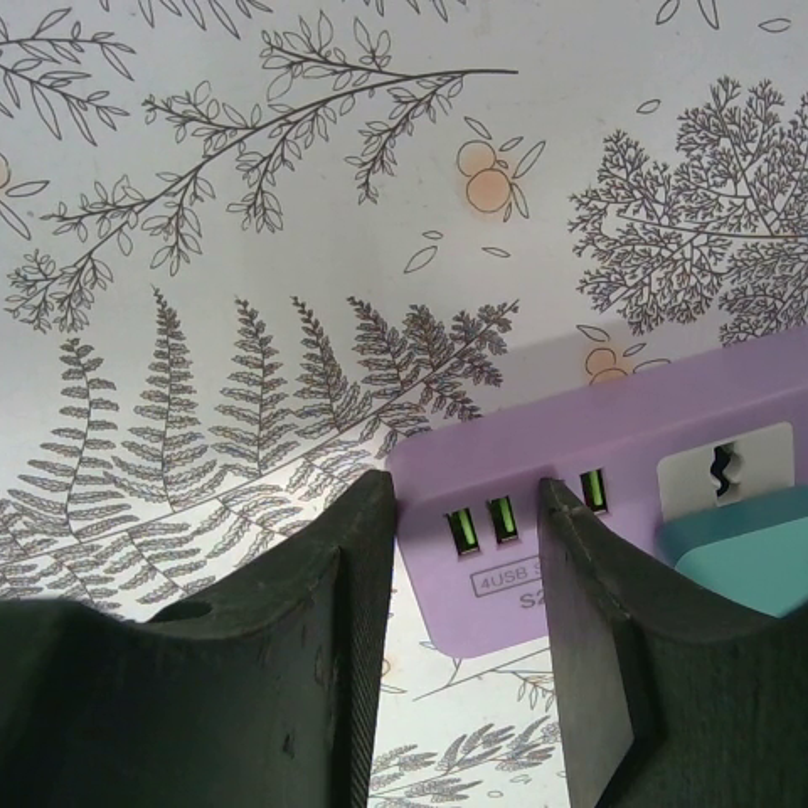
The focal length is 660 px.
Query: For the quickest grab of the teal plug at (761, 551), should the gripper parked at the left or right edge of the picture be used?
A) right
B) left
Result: A
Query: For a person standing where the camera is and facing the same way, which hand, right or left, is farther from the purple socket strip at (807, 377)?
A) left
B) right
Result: A
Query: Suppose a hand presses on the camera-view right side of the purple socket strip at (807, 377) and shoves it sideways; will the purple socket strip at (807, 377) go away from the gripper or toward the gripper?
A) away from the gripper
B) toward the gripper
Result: B
